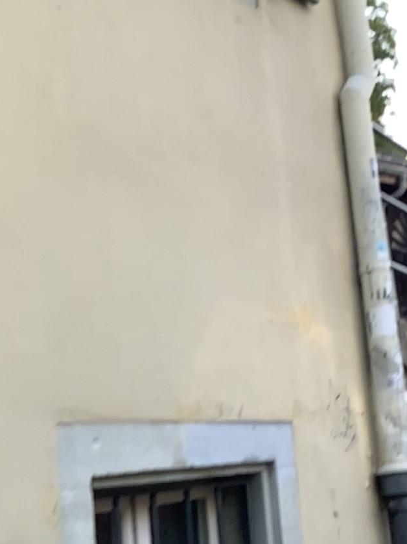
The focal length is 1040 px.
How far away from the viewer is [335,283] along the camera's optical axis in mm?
3481

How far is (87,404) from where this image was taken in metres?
2.36

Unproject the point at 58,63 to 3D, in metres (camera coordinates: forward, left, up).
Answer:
(2.48, 0.34, 0.49)

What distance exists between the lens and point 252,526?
9.79 feet

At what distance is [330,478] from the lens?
10.5ft

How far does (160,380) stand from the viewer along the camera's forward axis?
2.61 m

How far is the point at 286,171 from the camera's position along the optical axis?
338 centimetres

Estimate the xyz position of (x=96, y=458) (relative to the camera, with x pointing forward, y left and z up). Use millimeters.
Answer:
(2403, 240, -422)

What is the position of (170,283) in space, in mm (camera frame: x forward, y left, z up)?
(2710, 86, -28)

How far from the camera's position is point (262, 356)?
3.03m

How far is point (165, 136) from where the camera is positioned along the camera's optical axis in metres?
2.81

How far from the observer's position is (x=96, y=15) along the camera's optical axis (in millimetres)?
2655
